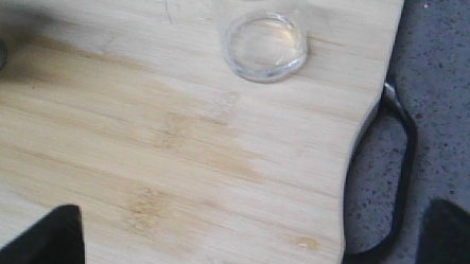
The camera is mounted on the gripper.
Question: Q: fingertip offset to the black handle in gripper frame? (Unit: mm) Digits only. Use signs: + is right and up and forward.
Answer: (38, -62, 71)

